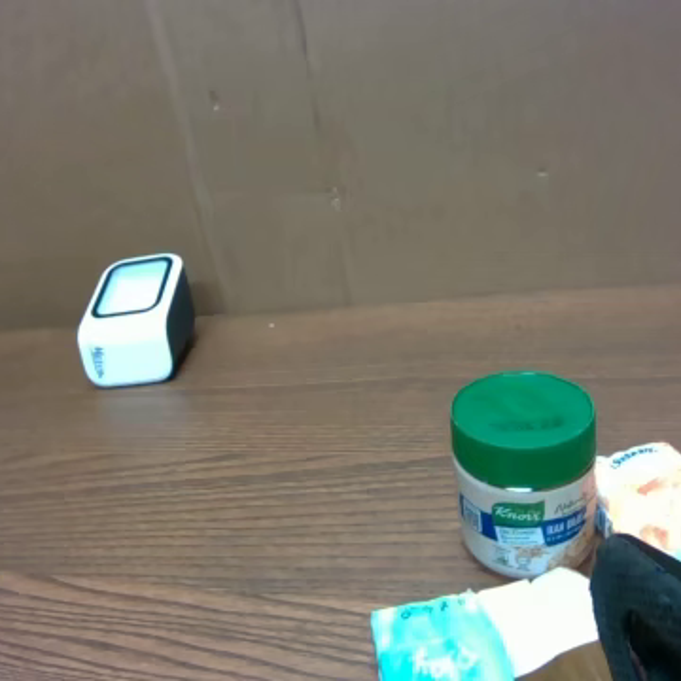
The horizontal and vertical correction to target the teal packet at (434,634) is 5 cm to the right and 14 cm down.
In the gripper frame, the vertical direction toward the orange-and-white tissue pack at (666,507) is down.
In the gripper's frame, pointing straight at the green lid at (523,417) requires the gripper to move down.
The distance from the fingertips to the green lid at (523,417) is 21 cm.
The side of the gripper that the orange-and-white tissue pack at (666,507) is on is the right.
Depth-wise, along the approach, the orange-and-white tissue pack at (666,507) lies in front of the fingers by 16 cm.
